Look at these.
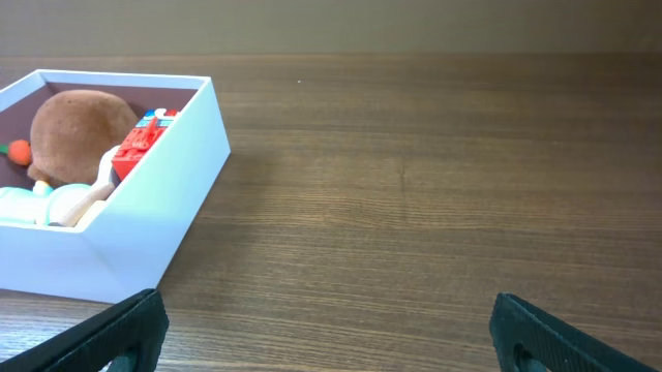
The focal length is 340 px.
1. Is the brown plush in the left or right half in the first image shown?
left
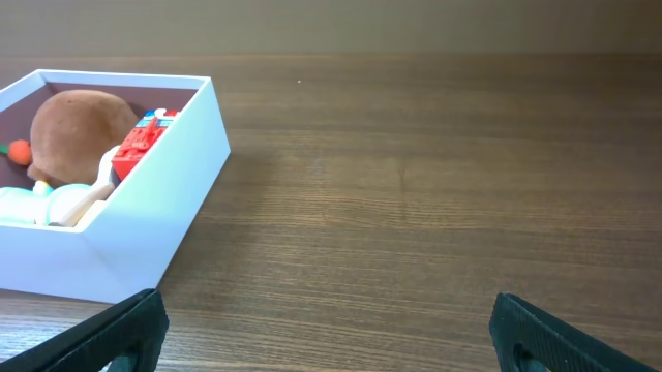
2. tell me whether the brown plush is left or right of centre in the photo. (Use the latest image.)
left
